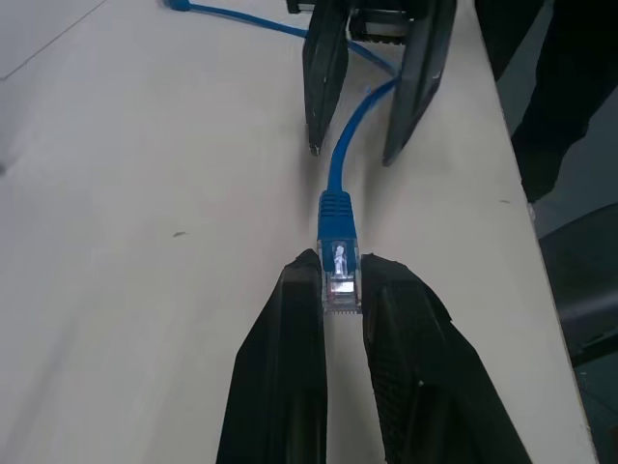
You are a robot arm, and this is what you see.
(1) what depth is pixel (187, 353) at
Solution: about 14.9 cm
(2) which one is more distant pixel (472, 127) or pixel (345, 55)
Solution: pixel (472, 127)
(3) Pixel (173, 367) and pixel (439, 131): which one is nearer to the camera?
Solution: pixel (173, 367)
(4) Please report the distance between the lens and pixel (154, 387).
Solution: about 14.2 cm
(5) Estimate how far pixel (439, 131) lies from pixel (79, 15) in the physical scene.
Solution: about 37.1 cm
(6) What's the straight distance from pixel (173, 367) over to pixel (345, 55)?
Solution: about 14.4 cm
(7) I want to know how far pixel (79, 15) is from the camera.
Solution: about 37.1 cm
